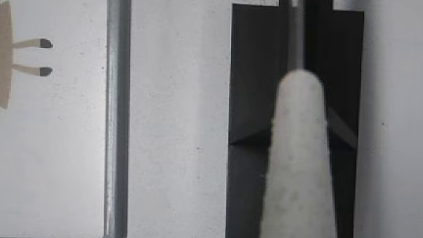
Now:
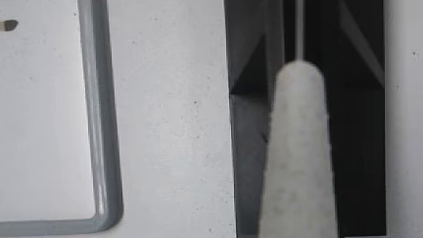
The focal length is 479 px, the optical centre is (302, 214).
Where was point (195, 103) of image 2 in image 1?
[198, 149]
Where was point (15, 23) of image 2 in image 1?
[49, 70]
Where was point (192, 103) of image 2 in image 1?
[195, 148]
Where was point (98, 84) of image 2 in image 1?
[116, 127]
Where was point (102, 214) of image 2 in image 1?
[110, 236]
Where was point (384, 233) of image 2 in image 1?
out of view
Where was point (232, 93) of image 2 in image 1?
[231, 144]
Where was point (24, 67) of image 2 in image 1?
[54, 107]
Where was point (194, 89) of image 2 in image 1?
[198, 137]
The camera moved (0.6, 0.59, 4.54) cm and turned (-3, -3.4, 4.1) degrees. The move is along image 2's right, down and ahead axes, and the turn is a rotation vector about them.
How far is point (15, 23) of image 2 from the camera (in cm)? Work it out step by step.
Same point in image 1: (49, 70)
Lens distortion: small
With the camera's turn undone = (49, 70) rotated by (3, 3.4, -4.1) degrees = (70, 64)
Disparity in x = 70 - 15 = 55 px
Pixels from centre = 70 - 302 = -232 px
Depth = (focal length · move right - pixels from centre · move ahead) / disparity = (479 · 0.6 - (-232) · 4.54) / 55 = (287.4 - (-1053.28)) / 55 = 1340.68 / 55 = 24.4 cm
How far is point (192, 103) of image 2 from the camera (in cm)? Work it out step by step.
Same point in image 1: (195, 148)
Lens distortion: small
With the camera's turn undone = (195, 148) rotated by (3, 3.4, -4.1) degrees = (218, 130)
Disparity in y = 130 - 103 = 27 px
Pixels from centre = 130 - 214 = -84 px
Depth = (focal length · move down - pixels from centre · move ahead) / disparity = (479 · 0.59 - (-84) · 4.54) / 27 = (282.61 - (-381.36)) / 27 = 663.97 / 27 = 24.6 cm
